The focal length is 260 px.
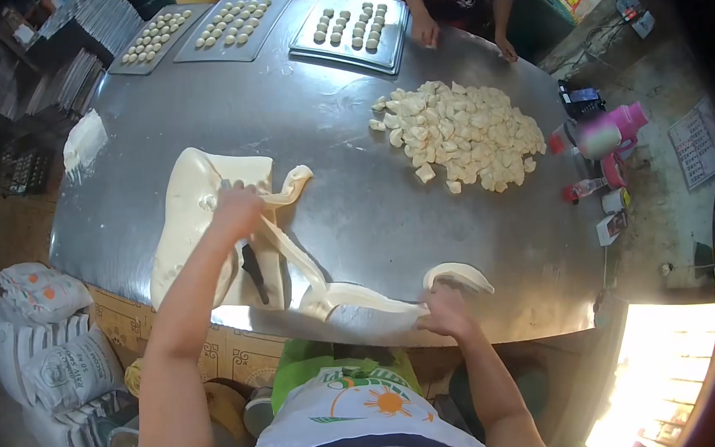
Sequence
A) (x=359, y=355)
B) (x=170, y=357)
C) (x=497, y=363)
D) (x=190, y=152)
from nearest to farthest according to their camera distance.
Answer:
(x=170, y=357) → (x=497, y=363) → (x=190, y=152) → (x=359, y=355)

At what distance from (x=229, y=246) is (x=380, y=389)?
33.4 cm

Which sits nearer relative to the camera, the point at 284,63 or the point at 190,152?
the point at 190,152

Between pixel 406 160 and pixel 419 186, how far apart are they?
77 millimetres

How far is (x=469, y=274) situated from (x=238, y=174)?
0.629m

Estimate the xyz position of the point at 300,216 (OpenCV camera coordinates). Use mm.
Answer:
(-133, -16, 604)

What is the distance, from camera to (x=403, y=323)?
58.8 cm

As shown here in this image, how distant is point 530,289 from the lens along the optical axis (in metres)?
0.669

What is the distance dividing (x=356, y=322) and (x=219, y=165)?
1.638 ft

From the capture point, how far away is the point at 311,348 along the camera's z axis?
654mm

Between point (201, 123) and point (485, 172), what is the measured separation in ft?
2.688

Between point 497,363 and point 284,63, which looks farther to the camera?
point 284,63

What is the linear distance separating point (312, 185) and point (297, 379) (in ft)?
1.535

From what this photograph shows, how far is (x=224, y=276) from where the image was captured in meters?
0.505

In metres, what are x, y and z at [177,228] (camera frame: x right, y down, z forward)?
(-0.404, 0.006, 0.487)

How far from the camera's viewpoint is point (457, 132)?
2.038 feet

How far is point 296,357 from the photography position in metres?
0.623

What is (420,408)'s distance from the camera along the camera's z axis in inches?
12.00

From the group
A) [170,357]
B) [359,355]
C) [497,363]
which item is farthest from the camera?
[359,355]

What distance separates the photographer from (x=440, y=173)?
26.68 inches

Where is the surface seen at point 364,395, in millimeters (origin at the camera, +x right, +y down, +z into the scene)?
(14, 242, 311)

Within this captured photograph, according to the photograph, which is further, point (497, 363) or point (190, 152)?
point (190, 152)

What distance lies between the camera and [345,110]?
668 mm
